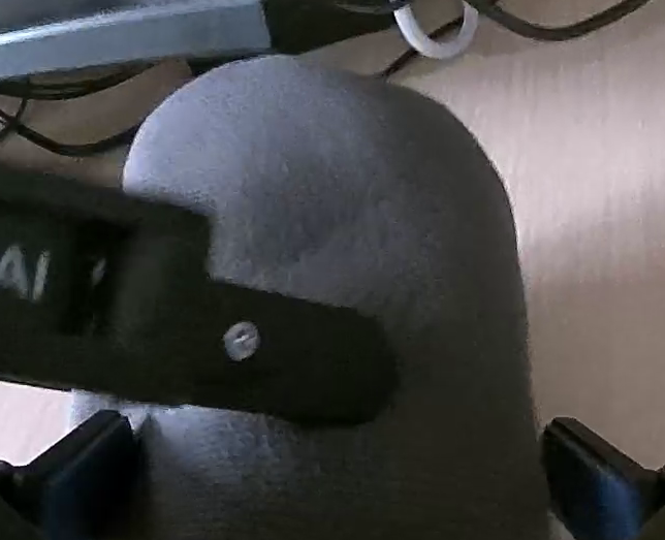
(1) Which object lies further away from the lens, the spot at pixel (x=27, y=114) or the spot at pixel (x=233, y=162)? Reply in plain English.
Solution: Probably the spot at pixel (x=27, y=114).
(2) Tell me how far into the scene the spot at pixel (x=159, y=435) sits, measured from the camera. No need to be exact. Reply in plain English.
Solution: Estimated at 11 cm.
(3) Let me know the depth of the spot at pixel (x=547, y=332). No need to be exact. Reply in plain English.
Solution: I'd say 22 cm.
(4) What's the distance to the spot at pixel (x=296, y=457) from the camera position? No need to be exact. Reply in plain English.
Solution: 11 cm, roughly.
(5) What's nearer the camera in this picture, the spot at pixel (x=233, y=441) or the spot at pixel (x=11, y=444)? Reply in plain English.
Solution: the spot at pixel (x=233, y=441)
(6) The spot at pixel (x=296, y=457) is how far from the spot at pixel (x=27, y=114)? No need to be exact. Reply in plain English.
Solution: About 37 cm.
